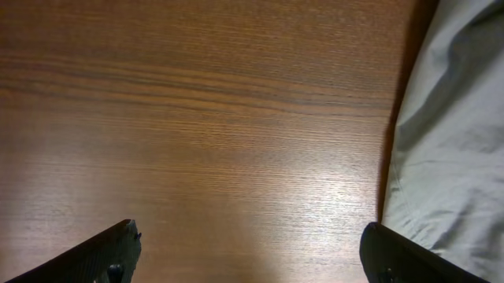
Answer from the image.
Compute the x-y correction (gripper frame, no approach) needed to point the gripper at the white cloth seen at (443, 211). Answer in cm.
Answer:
Right 23 cm, then down 13 cm
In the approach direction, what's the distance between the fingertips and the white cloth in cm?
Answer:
17 cm
